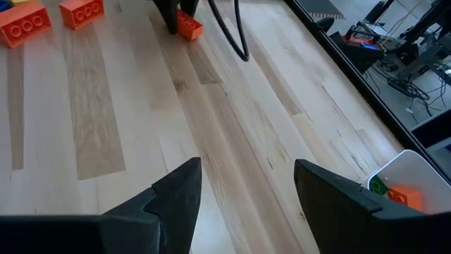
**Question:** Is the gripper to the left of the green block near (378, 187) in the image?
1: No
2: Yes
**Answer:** 2

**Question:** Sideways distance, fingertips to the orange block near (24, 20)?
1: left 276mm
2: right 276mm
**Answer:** 1

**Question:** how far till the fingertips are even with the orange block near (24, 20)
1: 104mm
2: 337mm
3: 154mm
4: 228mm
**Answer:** 4

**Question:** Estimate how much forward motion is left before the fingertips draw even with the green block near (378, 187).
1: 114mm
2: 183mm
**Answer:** 2

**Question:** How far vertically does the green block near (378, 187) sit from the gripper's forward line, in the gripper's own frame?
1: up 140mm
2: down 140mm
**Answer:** 2

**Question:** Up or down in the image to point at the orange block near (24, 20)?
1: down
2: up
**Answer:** 2

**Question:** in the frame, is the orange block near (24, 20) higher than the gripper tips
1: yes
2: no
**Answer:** 1

